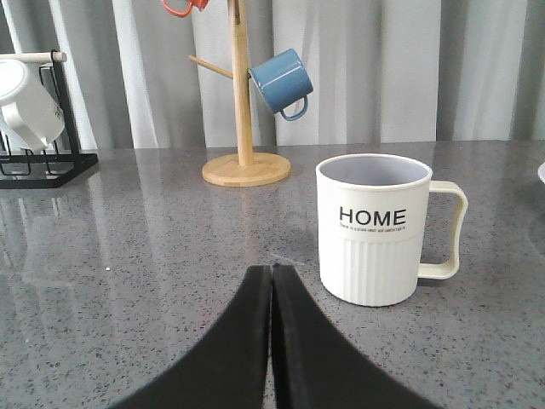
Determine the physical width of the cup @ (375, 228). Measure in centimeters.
~10.3 centimeters.
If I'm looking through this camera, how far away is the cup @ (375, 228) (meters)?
~0.287 meters.
